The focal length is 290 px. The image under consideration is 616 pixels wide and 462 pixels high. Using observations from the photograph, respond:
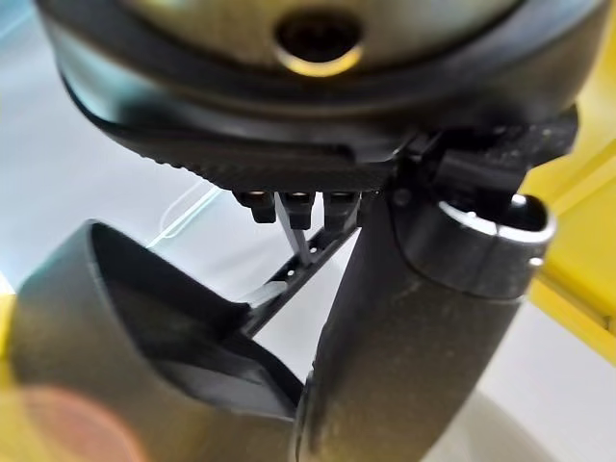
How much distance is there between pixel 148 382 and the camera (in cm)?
9.9

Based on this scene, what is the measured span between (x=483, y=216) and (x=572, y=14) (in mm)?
34

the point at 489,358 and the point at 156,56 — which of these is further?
the point at 489,358

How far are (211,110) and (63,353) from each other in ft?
0.340

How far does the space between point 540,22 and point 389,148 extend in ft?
0.089

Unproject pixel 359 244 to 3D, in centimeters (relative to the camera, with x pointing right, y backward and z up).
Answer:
(0.9, -7.2, -0.1)

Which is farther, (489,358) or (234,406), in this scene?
(234,406)

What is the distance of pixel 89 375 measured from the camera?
0.098 metres

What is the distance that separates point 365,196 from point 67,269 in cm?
11.4

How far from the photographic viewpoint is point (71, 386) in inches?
3.80

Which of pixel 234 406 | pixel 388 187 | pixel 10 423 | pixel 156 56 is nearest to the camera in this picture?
pixel 156 56

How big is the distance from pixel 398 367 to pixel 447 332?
1.5cm

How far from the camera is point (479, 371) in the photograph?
6.6cm

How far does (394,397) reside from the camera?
73mm

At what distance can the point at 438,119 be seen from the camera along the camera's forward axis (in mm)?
51

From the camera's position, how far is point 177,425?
101 millimetres

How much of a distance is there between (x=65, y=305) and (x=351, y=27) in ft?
0.404

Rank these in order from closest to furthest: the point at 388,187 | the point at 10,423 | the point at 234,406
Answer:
the point at 388,187 → the point at 10,423 → the point at 234,406

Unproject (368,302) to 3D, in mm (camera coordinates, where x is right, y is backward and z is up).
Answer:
(11, -67, -14)

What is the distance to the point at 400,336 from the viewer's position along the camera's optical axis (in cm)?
6.6

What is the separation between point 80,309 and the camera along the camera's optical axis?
101 millimetres

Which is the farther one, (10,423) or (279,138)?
(10,423)

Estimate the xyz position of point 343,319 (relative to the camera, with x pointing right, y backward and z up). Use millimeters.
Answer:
(5, -74, -19)
